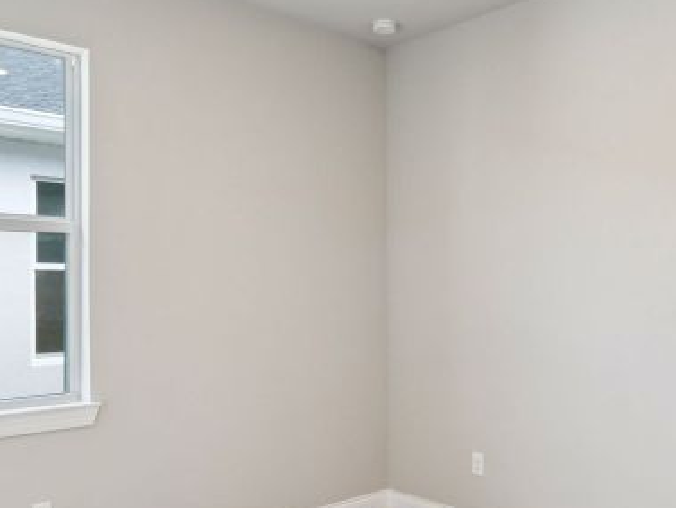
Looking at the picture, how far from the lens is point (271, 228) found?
143 inches

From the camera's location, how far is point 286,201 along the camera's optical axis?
368cm

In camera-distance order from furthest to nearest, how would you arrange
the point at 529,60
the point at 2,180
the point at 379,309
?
the point at 379,309, the point at 529,60, the point at 2,180

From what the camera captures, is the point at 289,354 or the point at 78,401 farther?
the point at 289,354

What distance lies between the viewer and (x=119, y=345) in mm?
3081

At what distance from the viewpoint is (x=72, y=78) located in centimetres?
308

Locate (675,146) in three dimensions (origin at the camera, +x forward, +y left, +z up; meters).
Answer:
(2.90, -1.34, 0.42)

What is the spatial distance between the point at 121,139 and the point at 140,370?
964mm

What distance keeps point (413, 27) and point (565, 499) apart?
95.3 inches

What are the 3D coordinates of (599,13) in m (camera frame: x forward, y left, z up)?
(3.17, -1.12, 1.02)

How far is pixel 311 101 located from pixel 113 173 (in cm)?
115

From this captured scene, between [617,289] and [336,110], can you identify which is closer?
[617,289]

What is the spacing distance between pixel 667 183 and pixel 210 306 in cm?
202

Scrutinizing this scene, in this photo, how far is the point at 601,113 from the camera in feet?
10.4

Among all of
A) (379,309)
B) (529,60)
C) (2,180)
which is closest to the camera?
(2,180)

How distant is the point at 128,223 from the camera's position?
313 cm

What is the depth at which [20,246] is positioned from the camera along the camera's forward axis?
2935 millimetres

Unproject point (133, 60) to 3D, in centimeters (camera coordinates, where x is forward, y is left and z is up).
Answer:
(318, 85, 80)

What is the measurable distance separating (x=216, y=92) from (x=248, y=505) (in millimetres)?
1928

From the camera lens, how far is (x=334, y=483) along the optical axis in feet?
12.6

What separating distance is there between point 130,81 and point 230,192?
2.10ft

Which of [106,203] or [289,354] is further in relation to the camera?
[289,354]

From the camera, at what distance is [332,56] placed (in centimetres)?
392
